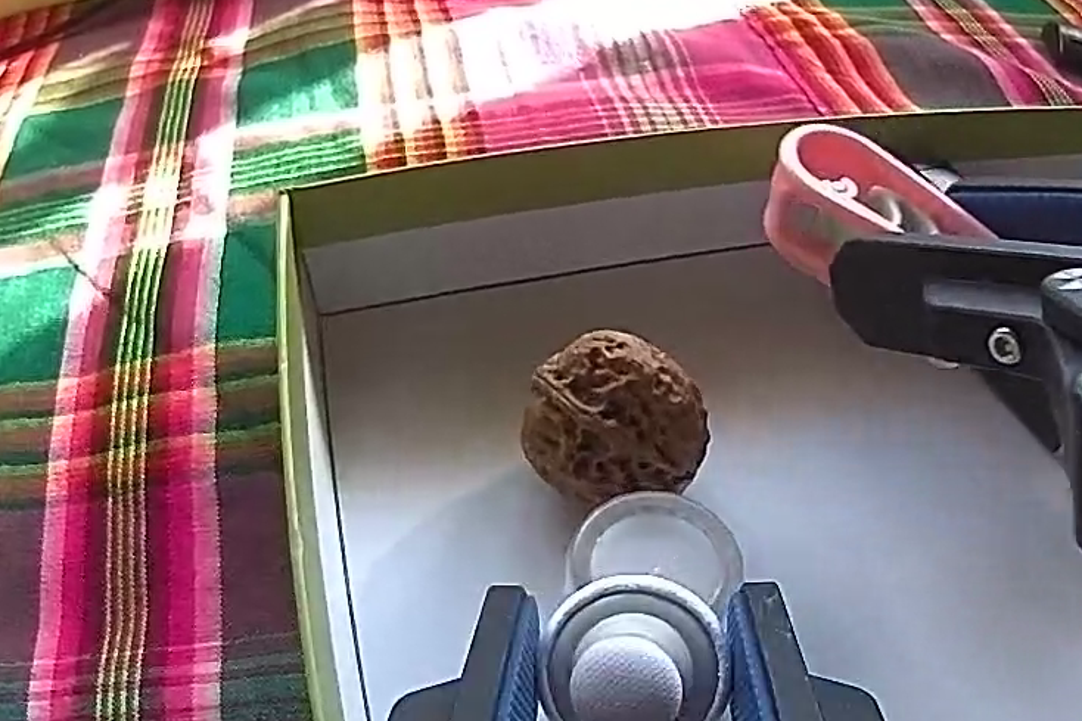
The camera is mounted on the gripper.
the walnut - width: 30 mm
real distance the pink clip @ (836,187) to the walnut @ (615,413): 54 mm
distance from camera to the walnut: 145 mm
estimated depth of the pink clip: 150 mm
